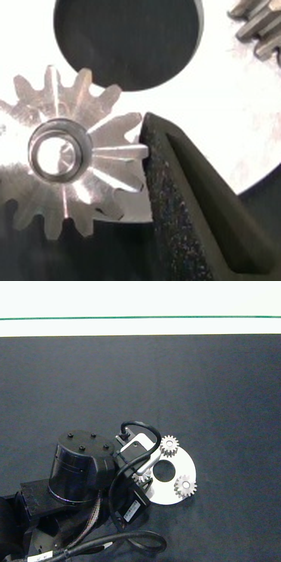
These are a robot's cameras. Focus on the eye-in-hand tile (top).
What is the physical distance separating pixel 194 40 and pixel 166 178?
9.0cm

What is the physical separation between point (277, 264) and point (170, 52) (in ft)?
0.361

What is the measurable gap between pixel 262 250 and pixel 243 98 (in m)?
0.097

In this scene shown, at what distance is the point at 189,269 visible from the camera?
93 millimetres

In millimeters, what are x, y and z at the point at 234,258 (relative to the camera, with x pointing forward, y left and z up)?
(94, -16, -22)

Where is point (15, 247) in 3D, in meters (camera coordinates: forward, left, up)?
(0.166, 0.044, -0.038)

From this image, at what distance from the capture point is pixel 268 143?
18.0 cm

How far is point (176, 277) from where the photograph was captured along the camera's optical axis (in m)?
0.101

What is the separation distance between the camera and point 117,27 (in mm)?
180

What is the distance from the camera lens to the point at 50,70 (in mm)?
109

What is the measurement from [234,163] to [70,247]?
64 millimetres

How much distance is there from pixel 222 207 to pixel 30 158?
42mm

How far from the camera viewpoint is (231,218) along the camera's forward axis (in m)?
0.097

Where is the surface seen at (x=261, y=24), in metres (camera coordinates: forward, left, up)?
(0.166, -0.036, 0.037)

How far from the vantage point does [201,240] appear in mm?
88

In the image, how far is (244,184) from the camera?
6.98 inches

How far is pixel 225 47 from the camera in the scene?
0.589 feet
